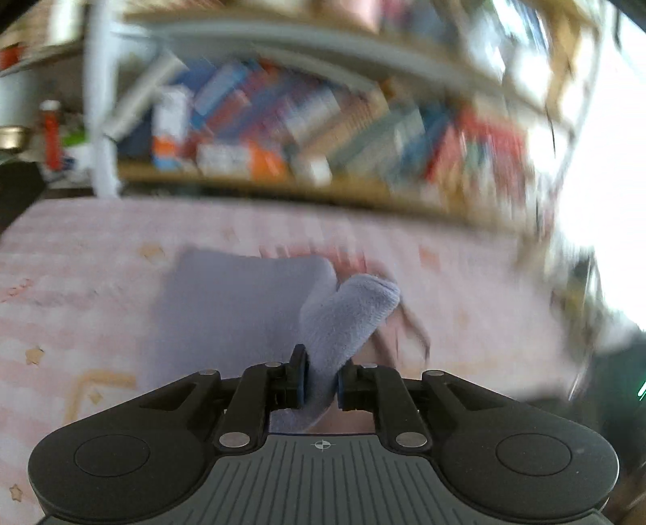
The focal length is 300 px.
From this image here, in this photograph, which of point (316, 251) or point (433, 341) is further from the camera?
point (316, 251)

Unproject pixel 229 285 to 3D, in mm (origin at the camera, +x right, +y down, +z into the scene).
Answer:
(-92, 6, 285)

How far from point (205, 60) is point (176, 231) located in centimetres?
32.6

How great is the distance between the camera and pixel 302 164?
1.634 ft

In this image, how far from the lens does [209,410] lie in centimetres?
7.6

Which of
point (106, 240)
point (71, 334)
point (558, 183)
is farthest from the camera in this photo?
point (558, 183)

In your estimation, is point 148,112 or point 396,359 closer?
point 396,359

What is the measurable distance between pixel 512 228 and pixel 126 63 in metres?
0.873

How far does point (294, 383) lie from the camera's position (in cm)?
9.6

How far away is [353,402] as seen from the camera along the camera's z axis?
0.095 m

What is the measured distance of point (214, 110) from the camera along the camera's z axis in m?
0.457

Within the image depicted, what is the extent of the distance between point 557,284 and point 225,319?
0.567 meters

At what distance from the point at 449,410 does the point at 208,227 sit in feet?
1.228

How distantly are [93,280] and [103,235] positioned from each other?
96 millimetres

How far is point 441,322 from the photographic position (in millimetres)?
317

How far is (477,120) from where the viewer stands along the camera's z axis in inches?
20.36

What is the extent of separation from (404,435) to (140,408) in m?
0.068

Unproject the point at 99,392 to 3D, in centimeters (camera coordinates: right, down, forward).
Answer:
(-17.7, 8.9, 17.7)

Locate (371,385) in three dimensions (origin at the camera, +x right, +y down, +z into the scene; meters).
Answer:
(0.016, 0.036, 0.097)

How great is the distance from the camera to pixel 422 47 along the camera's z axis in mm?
409

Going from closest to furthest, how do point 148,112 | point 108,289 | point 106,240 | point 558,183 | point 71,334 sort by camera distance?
point 71,334 → point 108,289 → point 106,240 → point 148,112 → point 558,183

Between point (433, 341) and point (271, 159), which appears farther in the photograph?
point (271, 159)

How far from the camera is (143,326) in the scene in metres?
0.237
